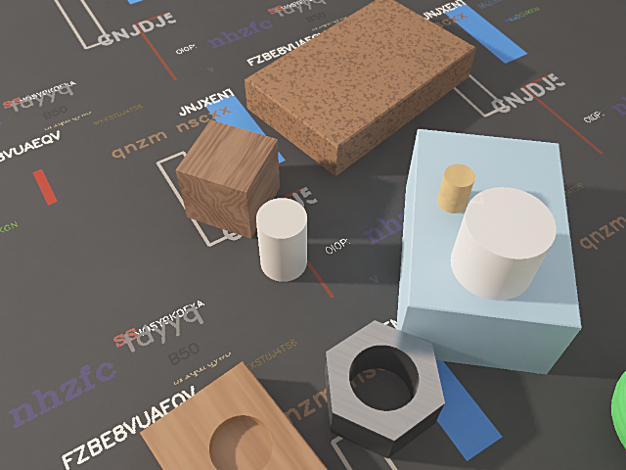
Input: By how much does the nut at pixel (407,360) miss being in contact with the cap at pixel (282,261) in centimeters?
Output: 4
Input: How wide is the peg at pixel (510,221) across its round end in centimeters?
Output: 3
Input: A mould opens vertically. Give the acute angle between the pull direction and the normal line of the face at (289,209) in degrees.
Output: 0
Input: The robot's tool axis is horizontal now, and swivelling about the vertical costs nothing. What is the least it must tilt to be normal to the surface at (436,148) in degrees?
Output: 90
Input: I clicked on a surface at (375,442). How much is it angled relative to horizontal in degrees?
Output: 90
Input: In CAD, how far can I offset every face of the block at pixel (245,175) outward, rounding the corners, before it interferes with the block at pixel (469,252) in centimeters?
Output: 6
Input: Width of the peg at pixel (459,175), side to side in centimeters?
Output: 1
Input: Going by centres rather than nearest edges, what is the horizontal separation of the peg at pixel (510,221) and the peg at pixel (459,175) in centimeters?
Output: 3
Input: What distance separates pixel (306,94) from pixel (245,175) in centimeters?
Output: 7
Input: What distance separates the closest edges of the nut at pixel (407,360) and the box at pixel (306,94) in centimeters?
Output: 9
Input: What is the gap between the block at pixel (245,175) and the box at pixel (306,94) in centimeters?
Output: 2
